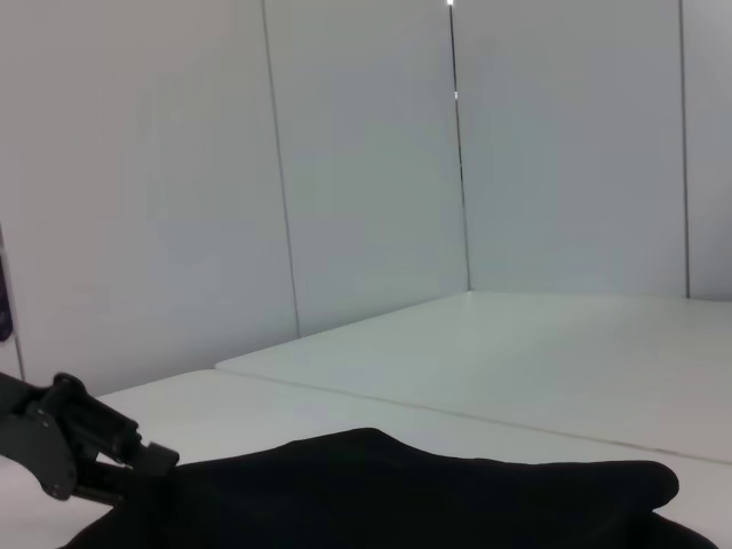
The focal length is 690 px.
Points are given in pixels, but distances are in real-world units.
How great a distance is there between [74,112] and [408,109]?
0.561 m

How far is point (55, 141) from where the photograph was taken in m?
0.834

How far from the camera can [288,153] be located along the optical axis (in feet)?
3.438

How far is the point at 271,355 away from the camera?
37.33 inches

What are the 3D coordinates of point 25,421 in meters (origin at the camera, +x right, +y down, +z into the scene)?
(-0.205, 0.086, 0.413)

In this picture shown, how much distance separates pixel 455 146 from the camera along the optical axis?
4.208 ft

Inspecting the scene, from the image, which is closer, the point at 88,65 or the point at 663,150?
the point at 88,65

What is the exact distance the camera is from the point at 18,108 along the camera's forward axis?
2.649ft

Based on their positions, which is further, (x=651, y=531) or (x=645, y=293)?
(x=645, y=293)

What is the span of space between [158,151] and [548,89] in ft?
2.049

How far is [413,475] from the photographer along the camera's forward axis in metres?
0.466

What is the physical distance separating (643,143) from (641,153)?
1.6 centimetres

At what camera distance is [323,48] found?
3.552 ft

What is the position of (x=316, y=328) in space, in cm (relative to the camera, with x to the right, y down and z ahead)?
(-8.9, 8.2, 109.1)

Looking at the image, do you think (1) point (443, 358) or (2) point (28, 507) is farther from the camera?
(1) point (443, 358)

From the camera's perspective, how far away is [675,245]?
3.416 feet

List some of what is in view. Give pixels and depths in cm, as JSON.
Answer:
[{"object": "shirt", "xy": [411, 498], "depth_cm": 43.7}]

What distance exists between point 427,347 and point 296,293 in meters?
0.256
